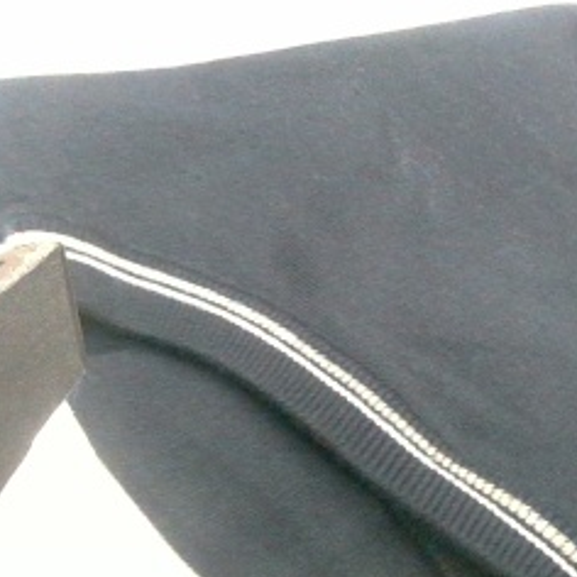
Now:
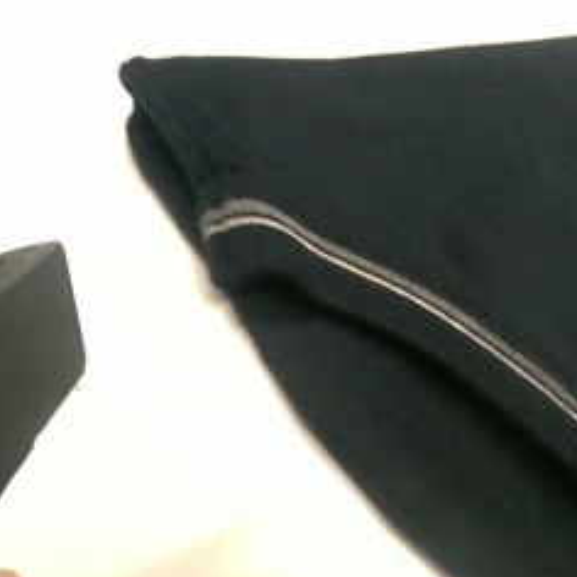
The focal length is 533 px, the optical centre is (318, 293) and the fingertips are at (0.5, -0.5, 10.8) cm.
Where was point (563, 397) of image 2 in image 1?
[376, 407]
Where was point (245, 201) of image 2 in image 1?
[29, 234]
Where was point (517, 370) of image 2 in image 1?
[329, 383]
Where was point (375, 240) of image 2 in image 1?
[197, 257]
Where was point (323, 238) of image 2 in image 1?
[132, 261]
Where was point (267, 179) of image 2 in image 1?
[64, 205]
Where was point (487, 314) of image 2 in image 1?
[308, 324]
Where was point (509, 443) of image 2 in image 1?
[317, 463]
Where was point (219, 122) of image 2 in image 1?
[9, 148]
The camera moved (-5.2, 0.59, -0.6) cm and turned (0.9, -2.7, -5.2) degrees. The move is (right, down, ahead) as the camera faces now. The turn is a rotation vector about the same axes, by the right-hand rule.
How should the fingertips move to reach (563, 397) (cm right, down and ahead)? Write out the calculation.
Same point in image 1: (376, 407)
Lens distortion: small
Without the rotation = (376, 407) rotated by (-0.9, 2.7, 5.2) degrees = (391, 422)
Parallax in x = 391 − 563 = -172 px
Pixels from centre = 391 − 318 = 73 px
Depth = (focal length × move right − pixels from centre × move ahead) / parallax = (533 × (-5.2) − 73 × (-0.6)) / (-172) = (-2771.6 − (-43.8)) / (-172) = -2727.8 / (-172) = 15.9 cm
Right of the camera = (x − centre x) × depth / focal length = (563 − 318) × 15.9 / 533 = 7.3 cm
Down from the camera = (y − centre y) × depth / focal length = (397 − 293) × 15.9 / 533 = 3.1 cm
From the fingertips = (right, down, depth) − fingertips = (7.3, 3.1, 15.9) − (0.5, -0.5, 10.8) = (6.8, 3.6, 5.1) cm
Is that point where the fingertips would close? no
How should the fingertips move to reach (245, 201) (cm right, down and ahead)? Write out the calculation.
Same point in image 1: (29, 234)
Lens distortion: small
Without the rotation = (29, 234) rotated by (-0.9, 2.7, 5.2) degrees = (67, 220)
Parallax in x = 67 − 245 = -178 px
Pixels from centre = 67 − 318 = -251 px
Depth = (focal length × move right − pixels from centre × move ahead) / parallax = (533 × (-5.2) − (-251) × (-0.6)) / (-178) = (-2771.6 − 150.6) / (-178) = -2922.2 / (-178) = 16.4 cm
Right of the camera = (x − centre x) × depth / focal length = (245 − 318) × 16.4 / 533 = -2.2 cm
Down from the camera = (y − centre y) × depth / focal length = (201 − 293) × 16.4 / 533 = -2.8 cm
From the fingertips = (right, down, depth) − fingertips = (-2.2, -2.8, 16.4) − (0.5, -0.5, 10.8) = (-2.7, -2.3, 5.6) cm
Is that point where the fingertips would close? no
